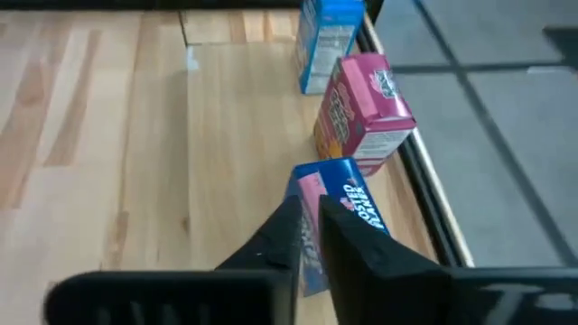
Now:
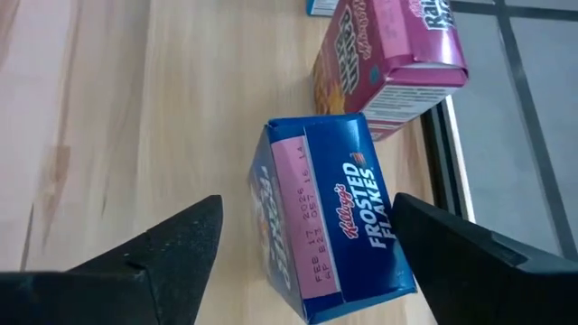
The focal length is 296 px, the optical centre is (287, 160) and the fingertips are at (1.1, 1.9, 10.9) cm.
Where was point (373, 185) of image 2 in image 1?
[364, 196]
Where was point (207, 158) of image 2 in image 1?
[243, 205]
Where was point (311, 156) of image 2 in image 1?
[323, 184]
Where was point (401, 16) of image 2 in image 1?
[368, 92]
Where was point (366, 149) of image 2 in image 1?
[356, 175]
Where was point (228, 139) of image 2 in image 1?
[257, 189]
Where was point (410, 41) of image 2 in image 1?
[376, 106]
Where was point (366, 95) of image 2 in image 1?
[355, 142]
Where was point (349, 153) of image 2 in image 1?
[346, 178]
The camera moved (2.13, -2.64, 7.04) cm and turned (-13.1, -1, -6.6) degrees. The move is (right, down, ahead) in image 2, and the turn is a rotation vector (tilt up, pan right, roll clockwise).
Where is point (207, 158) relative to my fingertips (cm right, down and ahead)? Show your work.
Match in image 1: (243, 205)
Lens distortion: small
Without the rotation = (243, 205) rotated by (13.1, 1, 6.6) degrees = (248, 132)
Shift in x = 248 − 207 = 41 px
Pixels from centre = 248 − 287 = -39 px
Depth = (focal length × move right − pixels from centre × move ahead) / shift = (296 × 2.13 − (-39) × 7.04) / 41 = (630.48 − (-274.56)) / 41 = 905.04 / 41 = 22.1 cm
Right of the camera = (x − centre x) × depth / focal length = (207 − 287) × 22.1 / 296 = -6.0 cm
Down from the camera = (y − centre y) × depth / focal length = (158 − 160) × 22.1 / 296 = -0.1 cm
Offset = (right, down, depth) − fingertips = (-6.0, -0.1, 22.1) − (1.1, 1.9, 10.9) = (-7.1, -2.0, 11.2) cm
Between the fingers? no
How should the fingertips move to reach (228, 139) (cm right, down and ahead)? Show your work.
Match in image 1: (257, 189)
Lens distortion: small
Without the rotation = (257, 189) rotated by (13.1, 1, 6.6) degrees = (263, 118)
Shift in x = 263 − 228 = 35 px
Pixels from centre = 263 − 287 = -24 px
Depth = (focal length × move right − pixels from centre × move ahead) / shift = (296 × 2.13 − (-24) × 7.04) / 35 = (630.48 − (-168.96)) / 35 = 799.44 / 35 = 22.8 cm
Right of the camera = (x − centre x) × depth / focal length = (228 − 287) × 22.8 / 296 = -4.5 cm
Down from the camera = (y − centre y) × depth / focal length = (139 − 160) × 22.8 / 296 = -1.6 cm
Offset = (right, down, depth) − fingertips = (-4.5, -1.6, 22.8) − (1.1, 1.9, 10.9) = (-5.6, -3.5, 11.9) cm
Between the fingers? no
